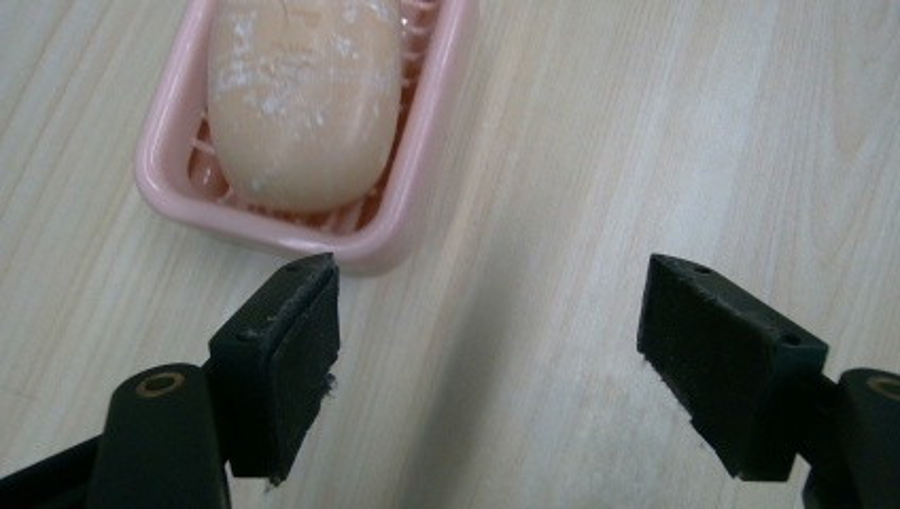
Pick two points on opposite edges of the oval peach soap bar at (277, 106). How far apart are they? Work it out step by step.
Physical size ≈ 5.3 cm
Opposite edges: (209, 106), (397, 106)
Size in the image = 397 - 209 = 188 px
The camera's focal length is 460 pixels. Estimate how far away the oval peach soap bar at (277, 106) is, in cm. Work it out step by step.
Depth = focal length * physical size / size in the image = 460 * 5.3 / 188 = 13.0 cm
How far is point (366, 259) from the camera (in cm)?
13.5
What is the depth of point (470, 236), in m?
0.166
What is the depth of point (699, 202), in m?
0.167
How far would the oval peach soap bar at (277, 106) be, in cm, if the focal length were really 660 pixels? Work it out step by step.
Depth = focal length * physical size / size in the image = 660 * 5.3 / 188 = 18.6 cm
